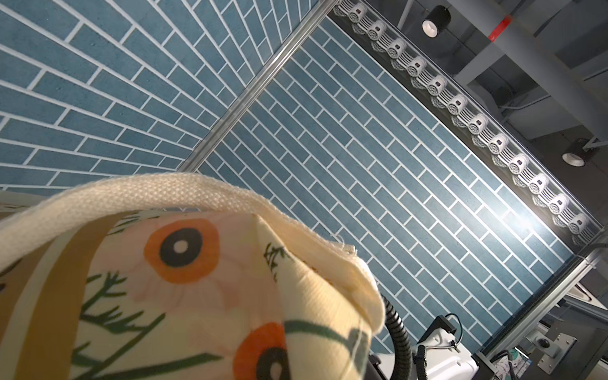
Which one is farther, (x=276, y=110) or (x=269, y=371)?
(x=276, y=110)

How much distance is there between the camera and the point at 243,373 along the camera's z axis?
0.068 metres

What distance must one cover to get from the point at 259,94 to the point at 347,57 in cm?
27.9

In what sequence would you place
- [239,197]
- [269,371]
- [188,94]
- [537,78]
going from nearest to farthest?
[269,371] < [239,197] < [188,94] < [537,78]

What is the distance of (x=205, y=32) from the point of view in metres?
0.534

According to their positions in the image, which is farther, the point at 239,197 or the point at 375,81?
the point at 375,81

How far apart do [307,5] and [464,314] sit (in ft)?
3.026

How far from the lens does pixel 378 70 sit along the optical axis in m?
0.791

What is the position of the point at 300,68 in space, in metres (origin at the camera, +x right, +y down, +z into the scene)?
(-0.010, -0.339, 0.810)

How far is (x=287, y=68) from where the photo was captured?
812mm

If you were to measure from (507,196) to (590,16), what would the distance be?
90.84 inches

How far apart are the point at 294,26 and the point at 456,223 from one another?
0.698m

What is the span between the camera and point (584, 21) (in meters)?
2.047

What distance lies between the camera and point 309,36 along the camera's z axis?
80.9 cm

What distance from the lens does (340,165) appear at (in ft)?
2.606

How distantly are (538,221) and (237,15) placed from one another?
927mm

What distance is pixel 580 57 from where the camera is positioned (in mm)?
2255

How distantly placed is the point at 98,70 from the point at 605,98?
10.312 feet

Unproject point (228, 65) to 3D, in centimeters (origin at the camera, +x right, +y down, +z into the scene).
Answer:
(-18.4, -28.3, 66.5)

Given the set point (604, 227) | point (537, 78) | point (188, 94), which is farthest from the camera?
point (537, 78)

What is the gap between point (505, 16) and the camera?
5.712 ft

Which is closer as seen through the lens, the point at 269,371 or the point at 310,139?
the point at 269,371

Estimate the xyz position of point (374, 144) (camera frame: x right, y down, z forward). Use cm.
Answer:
(20.5, -12.3, 78.9)
